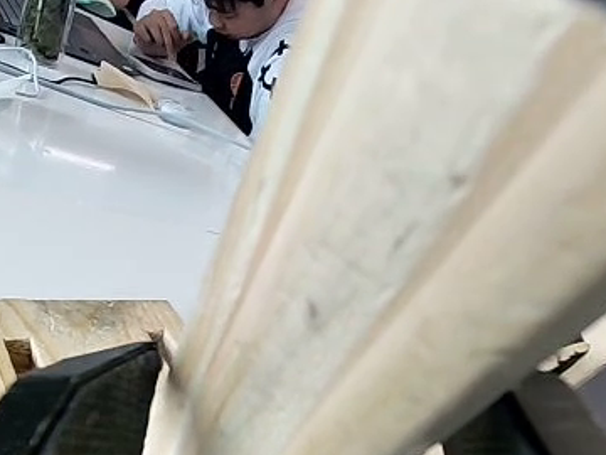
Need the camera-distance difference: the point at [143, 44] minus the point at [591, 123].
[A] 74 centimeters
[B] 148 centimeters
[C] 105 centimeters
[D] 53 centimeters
C
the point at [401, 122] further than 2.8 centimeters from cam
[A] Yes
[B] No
A
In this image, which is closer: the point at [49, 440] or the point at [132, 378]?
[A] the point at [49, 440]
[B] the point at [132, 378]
A
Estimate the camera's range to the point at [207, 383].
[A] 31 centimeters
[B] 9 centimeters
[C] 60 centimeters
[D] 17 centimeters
B
